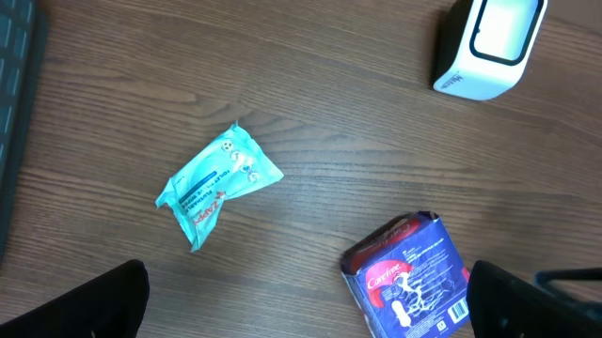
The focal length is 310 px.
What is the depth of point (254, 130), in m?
0.363
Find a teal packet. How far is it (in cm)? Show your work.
Location: (230, 169)
Edges: (177, 219), (260, 148)
Apparent size = √((260 - 177)² + (219 - 148)²) = 109 px
Real size ≈ 11.8 cm
Depth = focal length × real size / apparent size = 310 × 11.8 / 109 = 33.6 cm
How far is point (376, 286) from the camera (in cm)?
30.7
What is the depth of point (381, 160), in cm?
38.7
